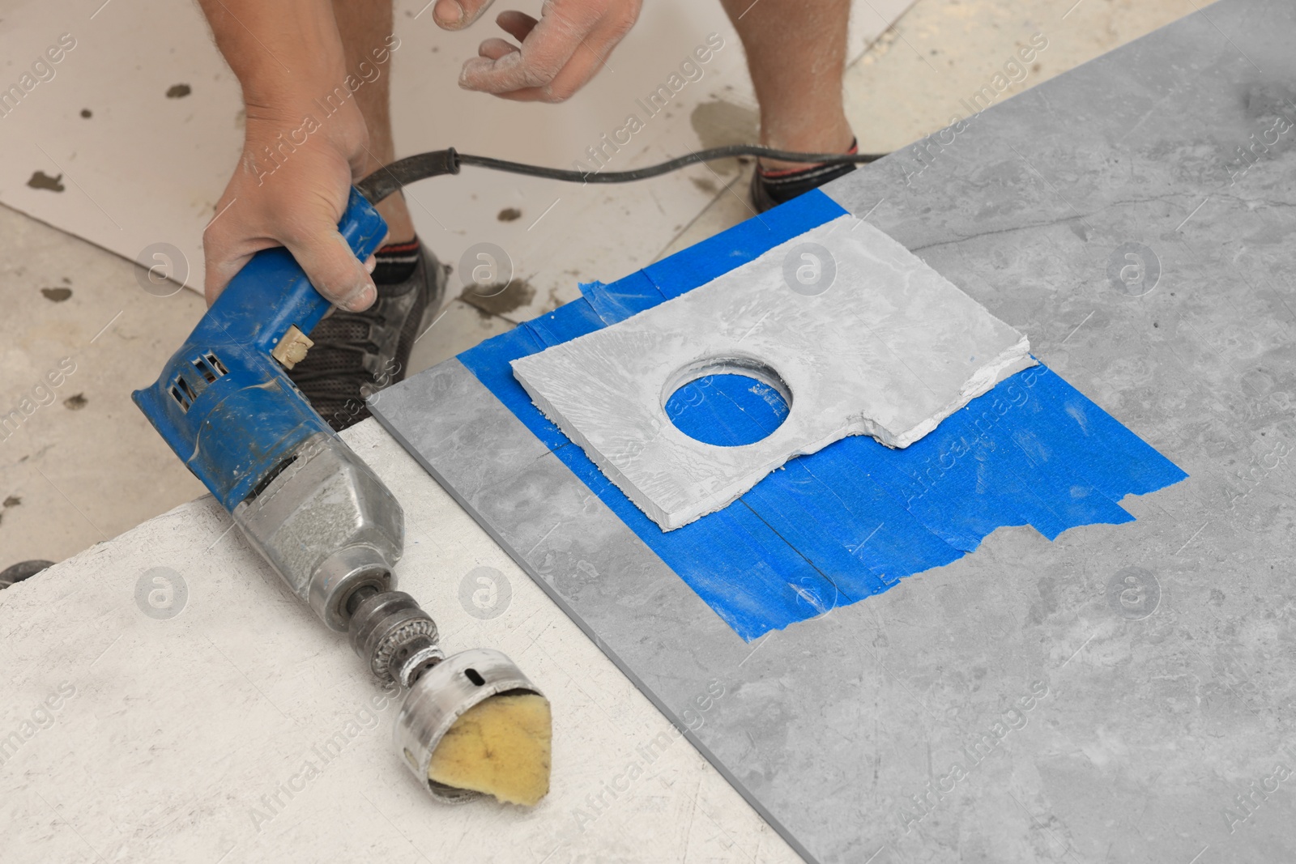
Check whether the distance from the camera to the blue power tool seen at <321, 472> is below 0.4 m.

No.

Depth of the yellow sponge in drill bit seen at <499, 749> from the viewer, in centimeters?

70.1 cm.

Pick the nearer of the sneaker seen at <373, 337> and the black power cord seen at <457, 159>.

The black power cord.

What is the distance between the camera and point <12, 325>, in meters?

1.336 m.

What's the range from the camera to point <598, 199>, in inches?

57.0 in.

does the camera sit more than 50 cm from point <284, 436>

Yes.

